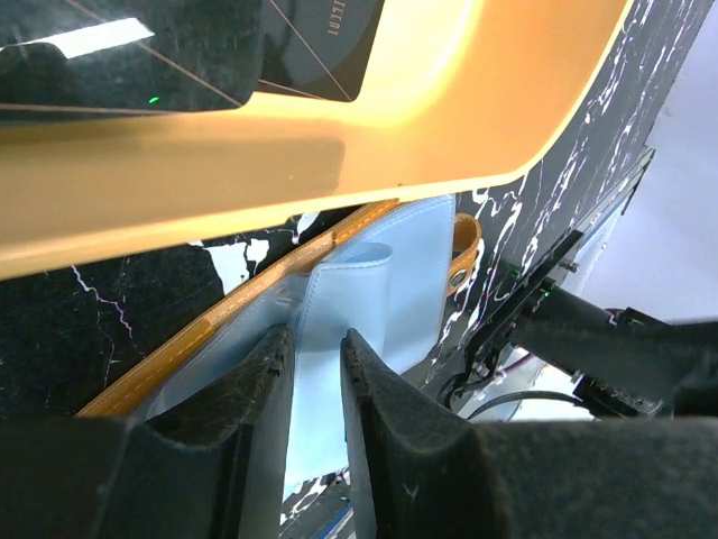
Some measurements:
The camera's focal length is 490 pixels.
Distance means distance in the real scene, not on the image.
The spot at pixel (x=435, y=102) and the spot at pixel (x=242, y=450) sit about 4 inches from each other.
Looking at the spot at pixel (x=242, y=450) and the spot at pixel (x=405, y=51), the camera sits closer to the spot at pixel (x=242, y=450).
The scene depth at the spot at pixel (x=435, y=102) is 5 inches.
